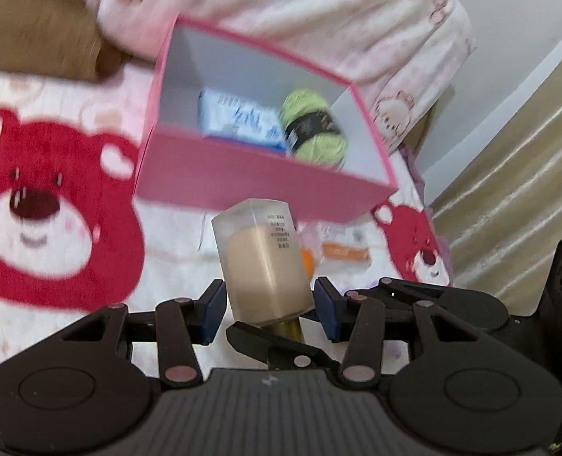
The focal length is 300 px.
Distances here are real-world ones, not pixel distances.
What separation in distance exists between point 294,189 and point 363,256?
142 mm

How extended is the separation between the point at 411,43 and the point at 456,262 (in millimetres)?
649

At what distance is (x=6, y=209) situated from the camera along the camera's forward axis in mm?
193

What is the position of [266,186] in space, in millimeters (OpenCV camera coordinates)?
(-14, -40, 293)

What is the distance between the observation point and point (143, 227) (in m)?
0.276

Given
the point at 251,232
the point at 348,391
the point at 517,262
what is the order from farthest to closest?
the point at 517,262 > the point at 251,232 > the point at 348,391

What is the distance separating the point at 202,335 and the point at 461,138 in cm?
112.7

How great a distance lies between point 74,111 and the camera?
27.1 centimetres

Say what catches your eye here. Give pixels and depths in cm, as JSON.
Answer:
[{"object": "pink blanket", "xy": [306, 14], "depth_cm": 34.5}, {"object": "blue-white tissue pack", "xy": [241, 123], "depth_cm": 38.4}, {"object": "open pink box", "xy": [257, 176], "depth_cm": 27.4}, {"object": "green yarn ball", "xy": [317, 139], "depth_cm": 38.6}, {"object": "beige foundation bottle", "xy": [261, 265], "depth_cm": 15.1}, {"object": "curtain", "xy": [517, 160], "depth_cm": 61.9}]

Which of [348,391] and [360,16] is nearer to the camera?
[348,391]

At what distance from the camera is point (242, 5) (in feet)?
1.037

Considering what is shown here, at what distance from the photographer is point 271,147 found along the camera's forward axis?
0.399m

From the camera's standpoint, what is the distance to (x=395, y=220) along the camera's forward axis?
501 mm

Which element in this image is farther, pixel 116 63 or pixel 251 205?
pixel 116 63

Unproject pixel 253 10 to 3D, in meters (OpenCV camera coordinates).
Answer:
(-0.033, -0.288, 0.327)

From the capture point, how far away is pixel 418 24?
390mm

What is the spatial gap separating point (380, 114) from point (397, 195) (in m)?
0.153

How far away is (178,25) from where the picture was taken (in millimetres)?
292
